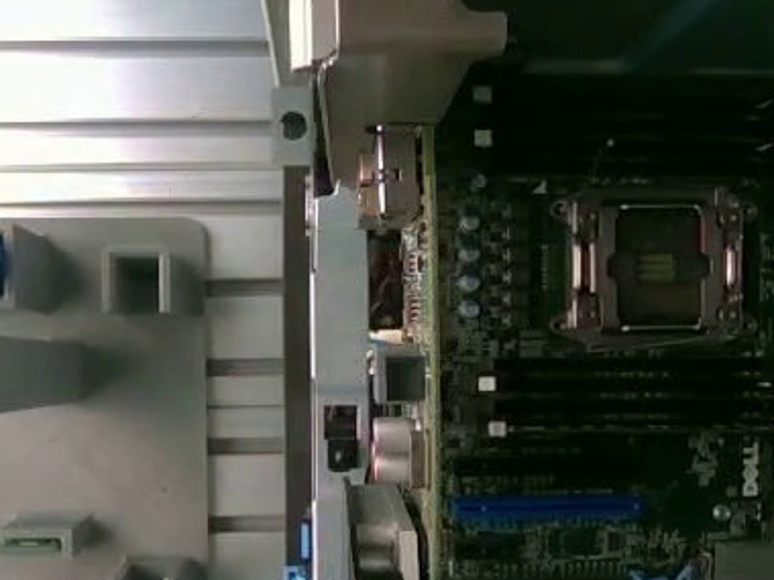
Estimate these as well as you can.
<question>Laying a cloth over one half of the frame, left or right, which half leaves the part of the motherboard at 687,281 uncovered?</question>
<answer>left</answer>
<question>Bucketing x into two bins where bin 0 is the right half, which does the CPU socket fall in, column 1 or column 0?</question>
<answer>column 0</answer>
